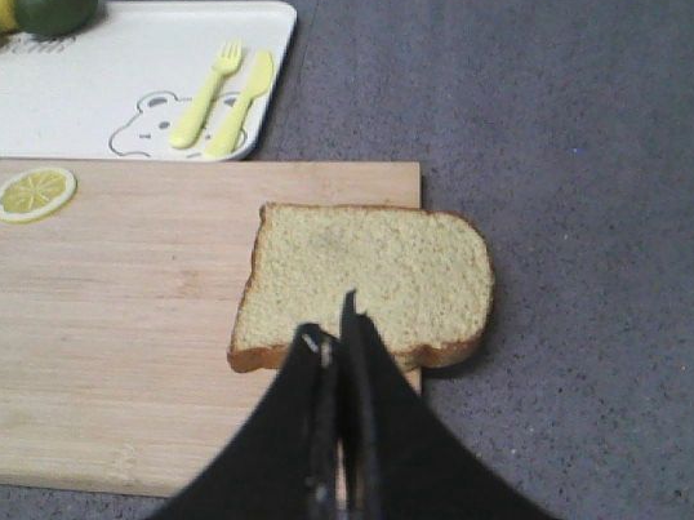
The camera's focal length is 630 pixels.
**Which side of the photo is the lemon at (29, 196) not on, left or right?**
right

**If the lemon were pushed directly away from the centre of the photo, which way would it move in the image, left or right?**
left

